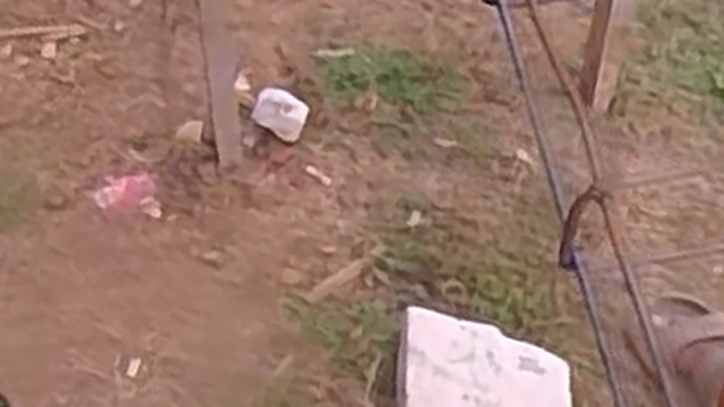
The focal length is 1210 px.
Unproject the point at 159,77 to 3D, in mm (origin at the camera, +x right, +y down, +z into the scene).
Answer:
(-307, -191, 1826)

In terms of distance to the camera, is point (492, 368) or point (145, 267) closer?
point (492, 368)

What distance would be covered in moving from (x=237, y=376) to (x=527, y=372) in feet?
1.211

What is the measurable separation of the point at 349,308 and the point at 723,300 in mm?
527

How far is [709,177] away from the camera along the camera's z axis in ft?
5.760

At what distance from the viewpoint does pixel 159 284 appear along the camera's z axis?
1627 millimetres

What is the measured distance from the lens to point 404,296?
1.649m

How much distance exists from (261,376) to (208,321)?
0.110 m

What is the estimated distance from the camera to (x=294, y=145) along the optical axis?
174.9cm

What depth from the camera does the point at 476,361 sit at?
1475mm

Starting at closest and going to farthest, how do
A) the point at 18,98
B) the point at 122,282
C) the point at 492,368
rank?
the point at 492,368 < the point at 122,282 < the point at 18,98

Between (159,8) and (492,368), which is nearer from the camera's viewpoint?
(492,368)

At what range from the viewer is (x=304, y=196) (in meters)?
1.718

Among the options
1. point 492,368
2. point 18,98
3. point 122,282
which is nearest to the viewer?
point 492,368

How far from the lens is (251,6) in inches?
73.78

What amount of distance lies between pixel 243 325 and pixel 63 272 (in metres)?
0.256

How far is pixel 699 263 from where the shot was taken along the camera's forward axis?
1.726 m

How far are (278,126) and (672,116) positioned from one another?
58.4 centimetres

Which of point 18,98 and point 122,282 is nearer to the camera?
point 122,282

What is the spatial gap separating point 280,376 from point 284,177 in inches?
12.39

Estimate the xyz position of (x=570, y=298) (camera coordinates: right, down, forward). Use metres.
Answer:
(0.281, 0.128, 1.636)

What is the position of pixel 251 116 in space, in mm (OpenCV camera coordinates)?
(-161, -127, 1755)

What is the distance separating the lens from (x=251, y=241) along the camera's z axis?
167.2 centimetres
